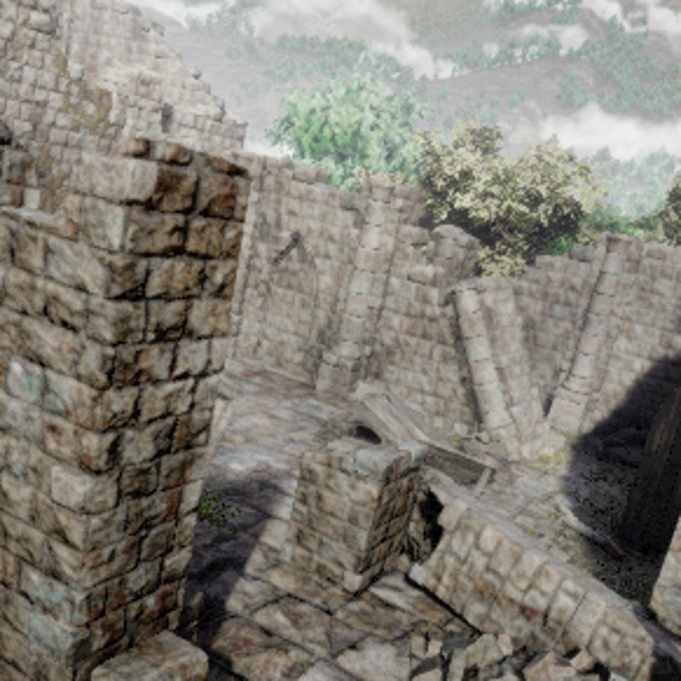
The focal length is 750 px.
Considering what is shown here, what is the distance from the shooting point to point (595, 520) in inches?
601

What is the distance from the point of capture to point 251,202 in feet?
73.8

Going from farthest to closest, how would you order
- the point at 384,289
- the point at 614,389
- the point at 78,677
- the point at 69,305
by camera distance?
the point at 614,389, the point at 384,289, the point at 78,677, the point at 69,305

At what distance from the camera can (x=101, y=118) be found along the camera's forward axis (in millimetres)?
24155

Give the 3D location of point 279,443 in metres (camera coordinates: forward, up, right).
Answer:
(16.40, -2.32, -1.29)

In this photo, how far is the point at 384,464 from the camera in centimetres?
1001

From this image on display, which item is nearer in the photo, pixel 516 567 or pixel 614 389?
pixel 516 567

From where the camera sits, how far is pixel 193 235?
5938mm

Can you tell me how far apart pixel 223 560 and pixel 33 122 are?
16.3m

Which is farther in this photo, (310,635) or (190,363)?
(310,635)

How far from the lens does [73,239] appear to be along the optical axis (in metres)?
5.61

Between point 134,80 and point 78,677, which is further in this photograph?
point 134,80

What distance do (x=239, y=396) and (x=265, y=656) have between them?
10645 mm

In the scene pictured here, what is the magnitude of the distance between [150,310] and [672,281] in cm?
1926

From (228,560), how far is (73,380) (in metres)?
5.93

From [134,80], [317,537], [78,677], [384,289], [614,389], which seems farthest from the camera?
[134,80]

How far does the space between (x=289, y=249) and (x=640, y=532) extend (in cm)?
1281

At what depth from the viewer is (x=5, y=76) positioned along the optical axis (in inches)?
840

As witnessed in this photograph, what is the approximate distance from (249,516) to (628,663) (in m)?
6.38

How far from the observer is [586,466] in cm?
1897

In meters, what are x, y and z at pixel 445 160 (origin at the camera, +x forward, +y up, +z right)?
(30.38, 7.04, 4.30)

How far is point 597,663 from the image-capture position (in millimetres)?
8882

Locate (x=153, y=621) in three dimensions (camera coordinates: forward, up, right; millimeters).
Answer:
(6730, -2577, -1686)
